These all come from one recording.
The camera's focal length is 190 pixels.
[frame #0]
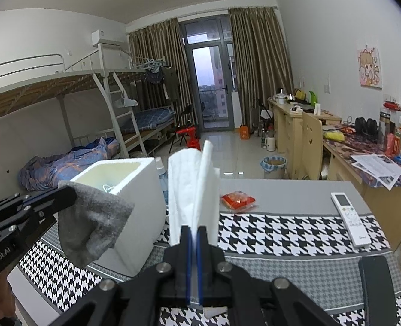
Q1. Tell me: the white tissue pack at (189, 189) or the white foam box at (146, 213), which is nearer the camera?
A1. white tissue pack

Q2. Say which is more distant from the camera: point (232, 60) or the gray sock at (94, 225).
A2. point (232, 60)

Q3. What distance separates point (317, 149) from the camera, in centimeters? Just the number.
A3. 90.5

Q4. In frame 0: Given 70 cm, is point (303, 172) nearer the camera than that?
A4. No

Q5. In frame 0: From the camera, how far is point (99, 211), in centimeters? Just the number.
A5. 14.4

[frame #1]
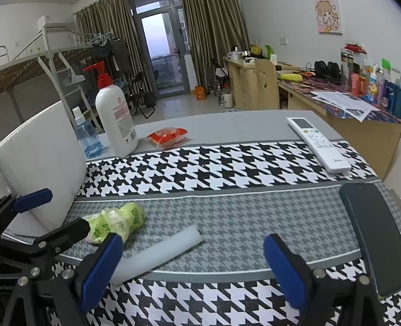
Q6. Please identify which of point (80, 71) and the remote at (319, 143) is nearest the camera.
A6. remote at (319, 143)

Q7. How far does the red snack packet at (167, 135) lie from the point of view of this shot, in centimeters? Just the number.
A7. 33.6

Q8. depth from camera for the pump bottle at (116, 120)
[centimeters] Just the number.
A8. 30.6

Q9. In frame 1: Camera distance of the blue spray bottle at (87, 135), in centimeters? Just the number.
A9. 35.3

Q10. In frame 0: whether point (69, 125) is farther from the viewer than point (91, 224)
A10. Yes

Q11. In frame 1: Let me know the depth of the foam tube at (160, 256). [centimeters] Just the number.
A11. 15.5

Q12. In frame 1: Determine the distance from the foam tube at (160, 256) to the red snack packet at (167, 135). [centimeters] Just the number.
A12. 22.9

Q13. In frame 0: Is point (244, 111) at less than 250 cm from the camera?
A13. No

